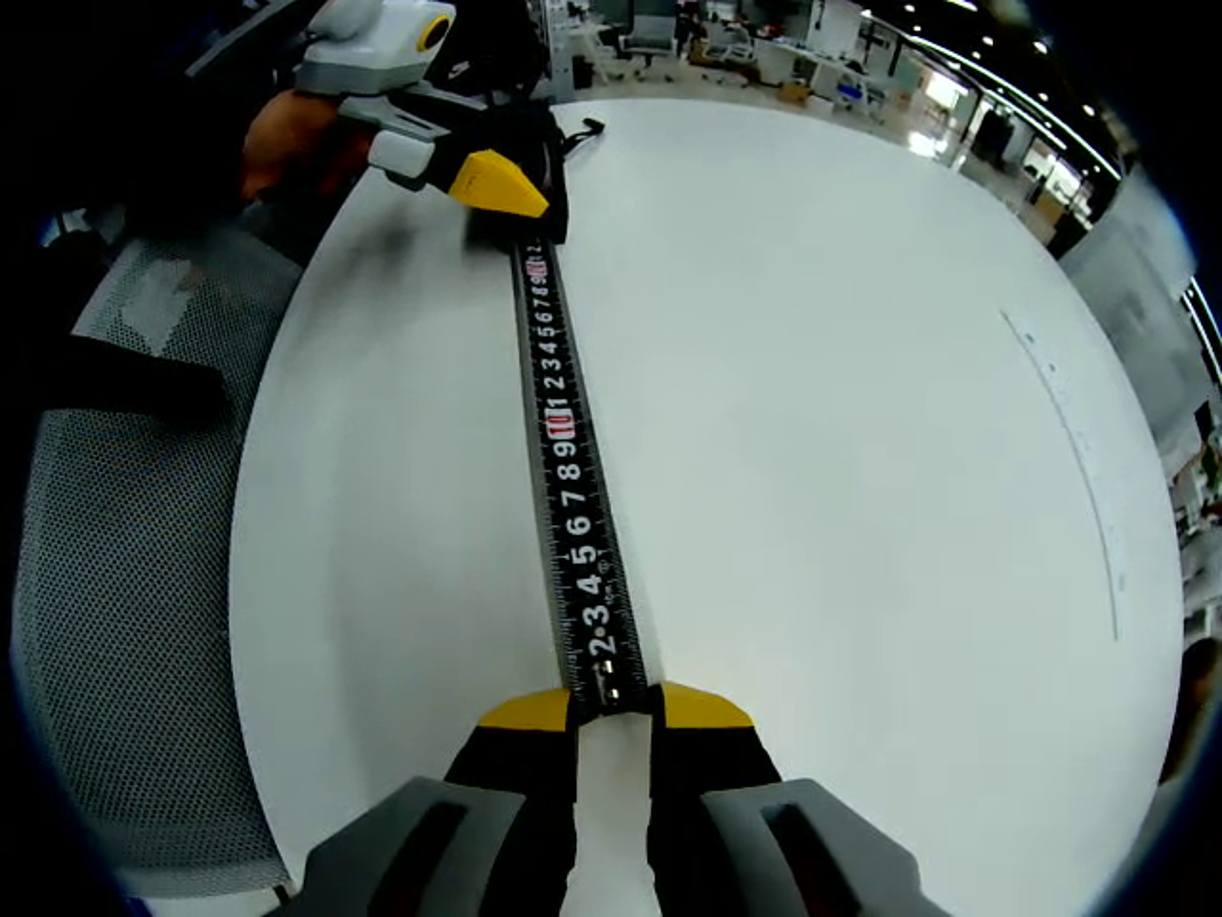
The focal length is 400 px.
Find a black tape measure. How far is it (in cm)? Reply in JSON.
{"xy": [592, 606], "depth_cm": 11.2}
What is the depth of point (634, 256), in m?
0.184
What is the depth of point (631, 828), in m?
0.104
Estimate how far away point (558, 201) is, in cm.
17.8
